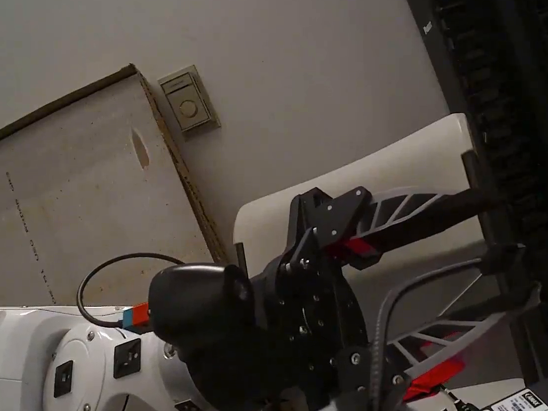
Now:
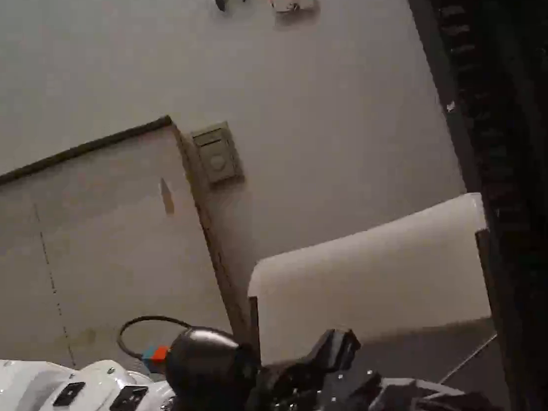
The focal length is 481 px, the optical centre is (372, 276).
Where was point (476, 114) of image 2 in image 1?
[456, 34]
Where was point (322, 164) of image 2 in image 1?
[299, 100]
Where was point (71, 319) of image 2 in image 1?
[57, 285]
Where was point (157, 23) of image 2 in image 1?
out of view
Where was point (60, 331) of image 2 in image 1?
[48, 299]
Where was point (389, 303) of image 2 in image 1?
hidden
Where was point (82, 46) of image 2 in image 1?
[38, 3]
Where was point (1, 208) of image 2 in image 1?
out of view
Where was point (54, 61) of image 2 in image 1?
[12, 23]
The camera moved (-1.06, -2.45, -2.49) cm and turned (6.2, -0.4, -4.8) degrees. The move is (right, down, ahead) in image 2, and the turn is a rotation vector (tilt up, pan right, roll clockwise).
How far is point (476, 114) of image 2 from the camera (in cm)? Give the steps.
Match in image 1: (456, 34)
Lens distortion: too large to triangulate
Depth ≈ 102.8 cm
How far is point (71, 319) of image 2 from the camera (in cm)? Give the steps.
Match in image 1: (57, 285)
Lens distortion: too large to triangulate
Depth ≈ 94.6 cm
